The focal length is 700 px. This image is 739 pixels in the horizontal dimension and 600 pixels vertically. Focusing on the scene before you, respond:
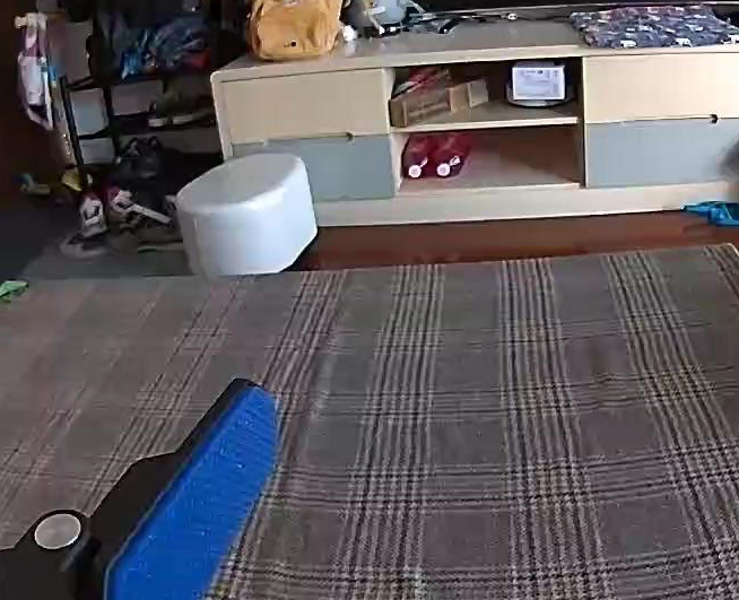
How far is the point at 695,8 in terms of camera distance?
1750 millimetres

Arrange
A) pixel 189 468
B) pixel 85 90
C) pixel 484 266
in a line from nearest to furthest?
pixel 189 468 → pixel 484 266 → pixel 85 90

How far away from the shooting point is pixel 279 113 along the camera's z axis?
1.81 m

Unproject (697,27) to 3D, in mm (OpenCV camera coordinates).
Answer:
(853, -720, 1591)

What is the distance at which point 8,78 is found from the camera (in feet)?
7.80

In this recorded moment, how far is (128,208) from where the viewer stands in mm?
2114

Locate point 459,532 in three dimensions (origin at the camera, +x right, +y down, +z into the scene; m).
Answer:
(0.057, 0.167, 0.478)

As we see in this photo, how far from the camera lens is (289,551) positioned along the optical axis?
0.48m

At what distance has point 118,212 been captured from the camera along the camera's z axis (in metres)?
2.13

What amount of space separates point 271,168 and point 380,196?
324 mm

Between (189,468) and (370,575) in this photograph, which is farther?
(370,575)

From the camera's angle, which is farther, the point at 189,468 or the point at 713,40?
the point at 713,40

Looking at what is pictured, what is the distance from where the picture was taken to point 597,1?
1840 millimetres

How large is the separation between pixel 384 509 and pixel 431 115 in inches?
57.22

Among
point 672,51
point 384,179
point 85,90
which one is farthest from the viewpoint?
point 85,90

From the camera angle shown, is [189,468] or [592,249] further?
[592,249]

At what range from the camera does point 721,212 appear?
1.66 metres

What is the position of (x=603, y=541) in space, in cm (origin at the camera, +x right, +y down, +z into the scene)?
(15.1, 17.1, 44.0)

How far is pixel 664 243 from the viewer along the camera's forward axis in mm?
1612

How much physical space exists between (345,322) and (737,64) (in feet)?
4.38

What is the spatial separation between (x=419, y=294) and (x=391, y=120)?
1.11m

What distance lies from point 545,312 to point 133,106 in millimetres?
2060

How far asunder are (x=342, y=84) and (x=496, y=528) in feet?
4.82
